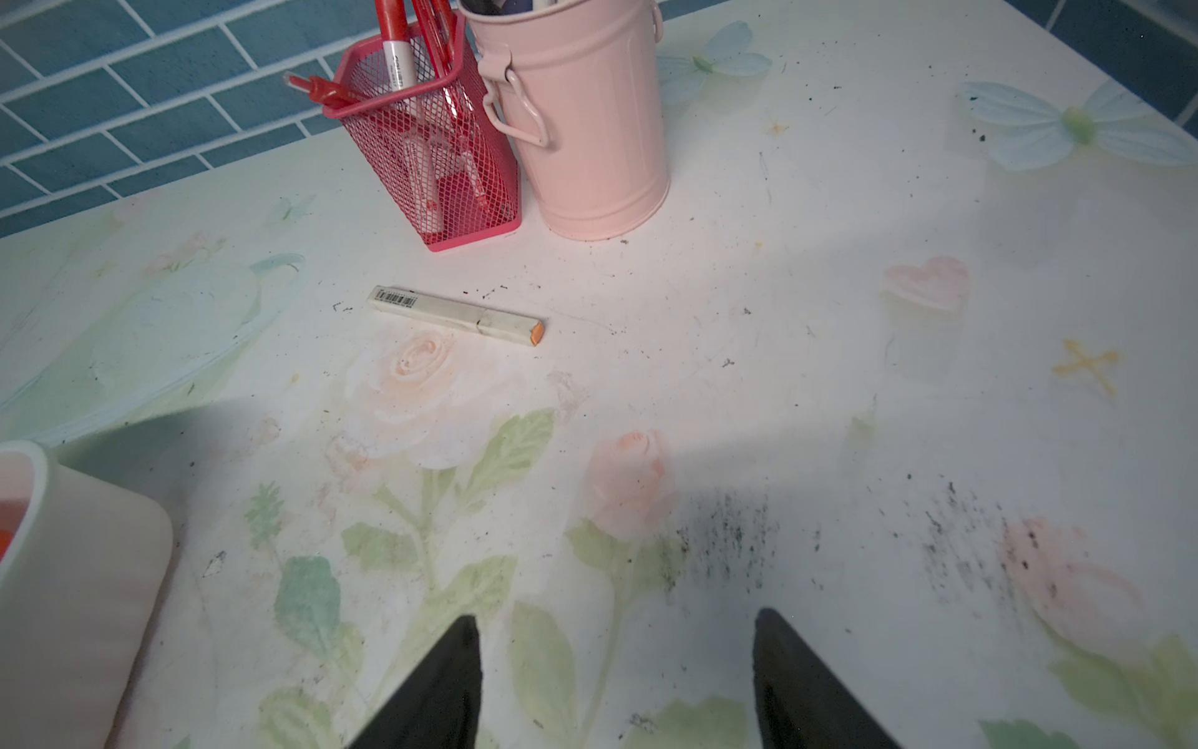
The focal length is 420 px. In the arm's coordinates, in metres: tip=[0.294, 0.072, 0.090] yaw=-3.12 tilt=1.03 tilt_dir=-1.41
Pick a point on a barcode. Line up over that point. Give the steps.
Barcode: at (384, 294)
Spot straight below the gripper: (654, 643)
Offset right in the picture ≈ -0.169 m
Offset up in the picture ≈ 0.190 m
Picture right, in the arm's axes = (cos(yaw), sin(yaw)) = (cos(-3.12), sin(-3.12)) = (-1.000, -0.022)
Picture up, in the arm's axes = (-sin(yaw), cos(yaw)) = (0.022, -1.000)
Move = offset right × picture right + offset up × picture up = -0.169 × (-1.000, -0.022) + 0.190 × (0.022, -1.000) = (0.173, -0.186) m
Target = tip + move = (0.294, 0.072) + (0.173, -0.186) = (0.467, -0.114) m
Length of the move = √(0.173² + (-0.186)²) = 0.254 m
Lined up before moving (within 0.02 m)? 0.254 ≥ 0.02, so no
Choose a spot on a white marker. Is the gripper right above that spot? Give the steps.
White marker: at (518, 329)
Spot straight below the gripper: (654, 643)
Offset right in the picture ≈ -0.069 m
Offset up in the picture ≈ 0.148 m
Picture right, in the arm's axes = (cos(yaw), sin(yaw)) = (cos(-3.12), sin(-3.12)) = (-1.000, -0.022)
Picture up, in the arm's axes = (-sin(yaw), cos(yaw)) = (0.022, -1.000)
Move = offset right × picture right + offset up × picture up = -0.069 × (-1.000, -0.022) + 0.148 × (0.022, -1.000) = (0.072, -0.146) m
Target = tip + move = (0.294, 0.072) + (0.072, -0.146) = (0.366, -0.074) m
Length of the move = √(0.072² + (-0.146)²) = 0.163 m
Lined up (within 0.02 m)? 0.163 ≥ 0.02, so no
